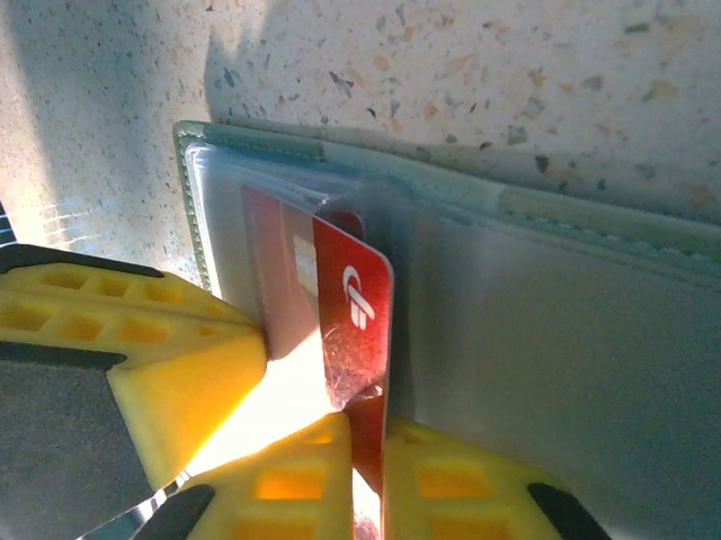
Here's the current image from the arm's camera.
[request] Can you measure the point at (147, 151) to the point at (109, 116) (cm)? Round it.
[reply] 3 cm.
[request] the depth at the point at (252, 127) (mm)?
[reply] 110 mm.
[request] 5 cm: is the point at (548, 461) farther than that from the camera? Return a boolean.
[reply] True
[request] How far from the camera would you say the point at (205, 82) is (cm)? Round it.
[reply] 12 cm.
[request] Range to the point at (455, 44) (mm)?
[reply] 66 mm.
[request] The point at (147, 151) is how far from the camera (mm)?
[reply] 161 mm.
